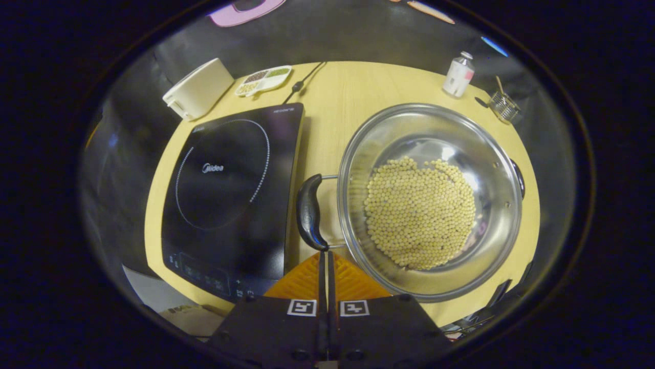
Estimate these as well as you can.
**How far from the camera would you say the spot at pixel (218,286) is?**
139 mm.

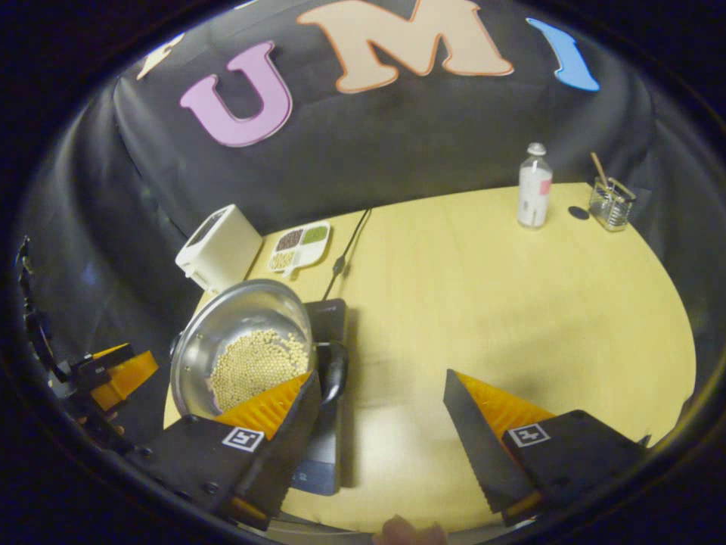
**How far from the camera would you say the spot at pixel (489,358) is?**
281 mm.

